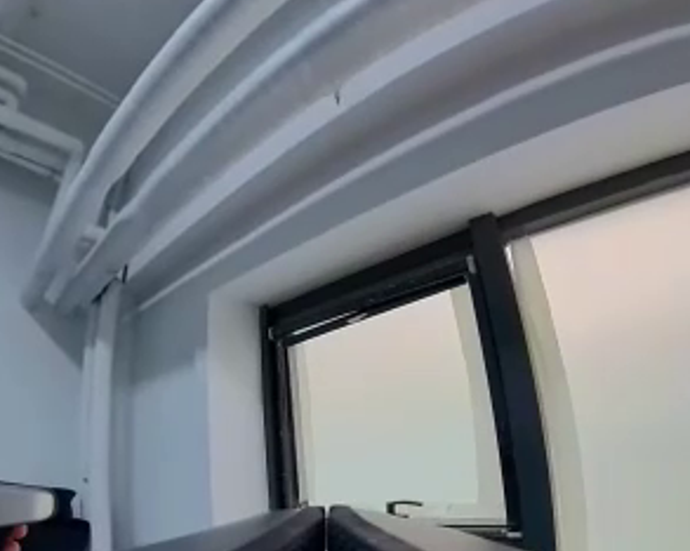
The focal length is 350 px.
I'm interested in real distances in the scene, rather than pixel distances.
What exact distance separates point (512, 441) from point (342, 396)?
61.3 centimetres

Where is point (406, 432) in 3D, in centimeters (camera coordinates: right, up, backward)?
(19.5, -48.3, -103.0)

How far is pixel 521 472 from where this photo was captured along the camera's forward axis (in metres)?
0.72

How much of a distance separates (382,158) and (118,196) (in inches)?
67.79

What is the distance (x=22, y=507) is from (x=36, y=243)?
7.115ft

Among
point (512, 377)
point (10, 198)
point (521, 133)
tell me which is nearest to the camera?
point (521, 133)

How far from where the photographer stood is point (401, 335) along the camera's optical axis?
1137mm

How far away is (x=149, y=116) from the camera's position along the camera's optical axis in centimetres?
77.6

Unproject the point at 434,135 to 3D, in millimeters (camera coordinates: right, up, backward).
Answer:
(221, 353, -875)

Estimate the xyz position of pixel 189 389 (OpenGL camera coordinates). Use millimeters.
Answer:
(-576, -408, -1197)

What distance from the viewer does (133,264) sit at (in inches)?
60.56

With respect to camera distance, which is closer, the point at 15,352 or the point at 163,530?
the point at 163,530

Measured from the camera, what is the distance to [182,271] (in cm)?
147.1

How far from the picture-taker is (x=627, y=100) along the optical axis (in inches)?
23.89

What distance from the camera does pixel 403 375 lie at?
42.95 inches

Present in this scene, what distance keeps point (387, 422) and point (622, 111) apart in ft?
3.41

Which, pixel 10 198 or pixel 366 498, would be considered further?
pixel 10 198

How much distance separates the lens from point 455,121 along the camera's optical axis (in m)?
0.85

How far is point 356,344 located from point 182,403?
0.70 metres

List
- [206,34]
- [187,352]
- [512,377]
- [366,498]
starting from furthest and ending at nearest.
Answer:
[187,352] → [366,498] → [512,377] → [206,34]

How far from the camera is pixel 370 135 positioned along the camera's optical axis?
3.276 feet

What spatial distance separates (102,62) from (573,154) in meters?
2.38

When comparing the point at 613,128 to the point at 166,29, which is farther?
the point at 166,29
